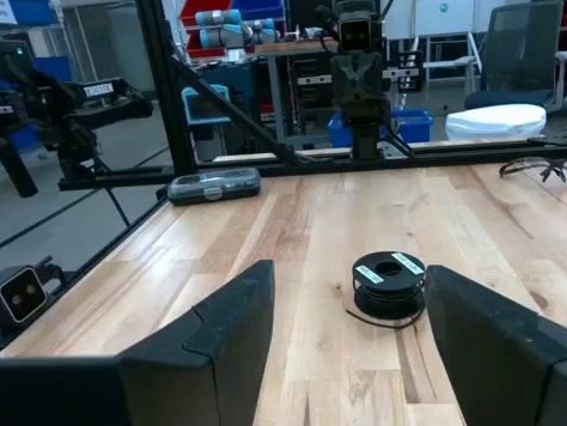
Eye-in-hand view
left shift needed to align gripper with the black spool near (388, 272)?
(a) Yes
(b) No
b

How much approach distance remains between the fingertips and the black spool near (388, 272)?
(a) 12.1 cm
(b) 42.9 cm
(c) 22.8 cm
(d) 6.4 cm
c

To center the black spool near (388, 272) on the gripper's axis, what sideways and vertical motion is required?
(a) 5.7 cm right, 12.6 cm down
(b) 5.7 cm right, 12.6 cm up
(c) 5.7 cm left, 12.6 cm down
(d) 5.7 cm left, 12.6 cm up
a

